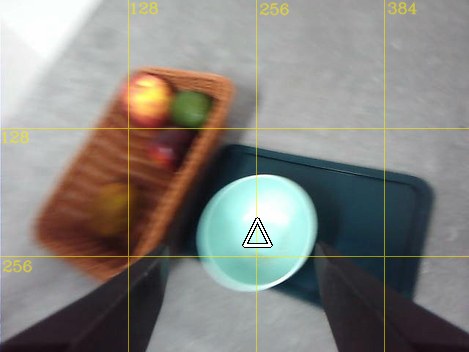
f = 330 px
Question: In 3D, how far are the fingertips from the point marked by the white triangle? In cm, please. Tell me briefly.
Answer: That's about 27.8 cm.

